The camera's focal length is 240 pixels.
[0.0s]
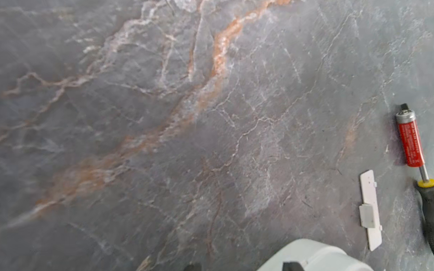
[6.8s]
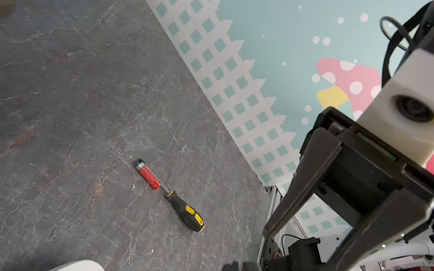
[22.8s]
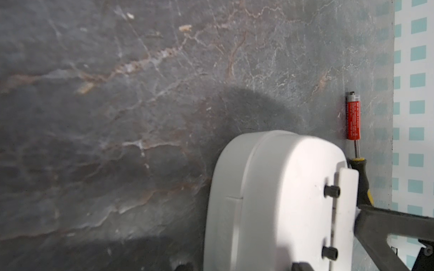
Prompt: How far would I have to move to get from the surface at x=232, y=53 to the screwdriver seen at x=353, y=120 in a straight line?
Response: 7.7 in

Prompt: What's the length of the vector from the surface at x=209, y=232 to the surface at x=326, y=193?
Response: 2.4 in

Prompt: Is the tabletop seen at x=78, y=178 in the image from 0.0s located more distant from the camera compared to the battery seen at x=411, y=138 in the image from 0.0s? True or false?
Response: false

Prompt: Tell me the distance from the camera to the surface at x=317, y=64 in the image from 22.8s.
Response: 8.0 in

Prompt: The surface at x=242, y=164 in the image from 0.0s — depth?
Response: 4.8 in

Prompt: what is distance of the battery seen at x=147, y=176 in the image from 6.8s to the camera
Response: 15.7 in

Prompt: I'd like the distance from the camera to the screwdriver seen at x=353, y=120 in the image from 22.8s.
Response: 10.1 in

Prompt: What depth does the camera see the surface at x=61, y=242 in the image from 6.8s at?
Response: 10.9 in

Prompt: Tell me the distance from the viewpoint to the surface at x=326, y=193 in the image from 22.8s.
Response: 4.6 in

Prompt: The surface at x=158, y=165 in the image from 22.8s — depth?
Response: 3.8 in

